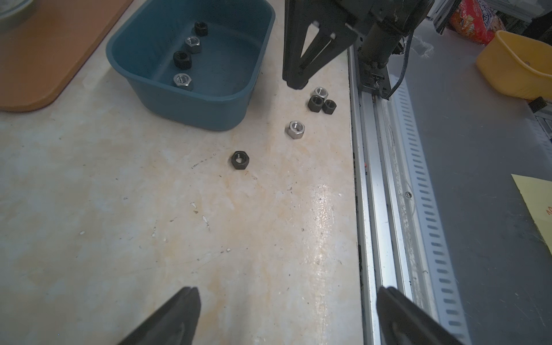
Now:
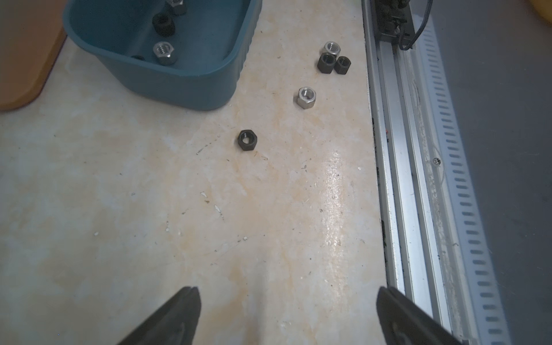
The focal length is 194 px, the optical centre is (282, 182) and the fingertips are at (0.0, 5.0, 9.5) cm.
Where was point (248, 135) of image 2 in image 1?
[241, 156]
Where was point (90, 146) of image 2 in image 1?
[92, 151]
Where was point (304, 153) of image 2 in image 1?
[290, 176]
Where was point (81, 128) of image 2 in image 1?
[87, 135]
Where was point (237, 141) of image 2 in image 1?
[230, 160]
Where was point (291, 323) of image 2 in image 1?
[265, 338]
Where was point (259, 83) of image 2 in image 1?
[256, 113]
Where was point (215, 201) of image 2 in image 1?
[203, 212]
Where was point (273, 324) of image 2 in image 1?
[248, 339]
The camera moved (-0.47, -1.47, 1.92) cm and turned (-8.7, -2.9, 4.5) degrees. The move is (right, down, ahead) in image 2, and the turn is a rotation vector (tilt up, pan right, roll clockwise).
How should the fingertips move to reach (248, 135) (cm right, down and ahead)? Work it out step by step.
Match in image 1: (241, 156)
Lens distortion: small
With the camera's turn undone = (241, 156) rotated by (8.7, 2.9, -4.5) degrees = (247, 129)
Parallax in y = 129 - 135 = -6 px, too small to triangulate
Depth by eye: about 22.8 cm
Right of the camera: about -4.0 cm
Down from the camera: about -5.2 cm
From the fingertips = (right, down, depth) - fingertips = (-4.0, -5.2, 22.8) - (0.0, 5.0, 9.5) = (-4.0, -10.2, 13.3) cm
Between the fingers? no
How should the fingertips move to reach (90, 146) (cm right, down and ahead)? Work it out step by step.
Match in image 1: (92, 151)
Lens distortion: small
With the camera's turn undone = (92, 151) rotated by (8.7, 2.9, -4.5) degrees = (102, 137)
Parallax in x = 102 - 90 = 12 px
Pixels from centre = 102 - 282 = -180 px
Depth = (focal length * move right - pixels from centre * move ahead) / parallax = (194 * (-0.47) - (-180) * 1.92) / 12 = (-91.18 - (-345.6)) / 12 = 254.42 / 12 = 21.2 cm
Right of the camera = (x - centre x) * depth / focal length = (90 - 282) * 21.2 / 194 = -21.0 cm
Down from the camera = (y - centre y) * depth / focal length = (146 - 182) * 21.2 / 194 = -3.9 cm
From the fingertips = (right, down, depth) - fingertips = (-21.0, -3.9, 21.2) - (0.0, 5.0, 9.5) = (-21.0, -8.9, 11.7) cm
Between the fingers? no
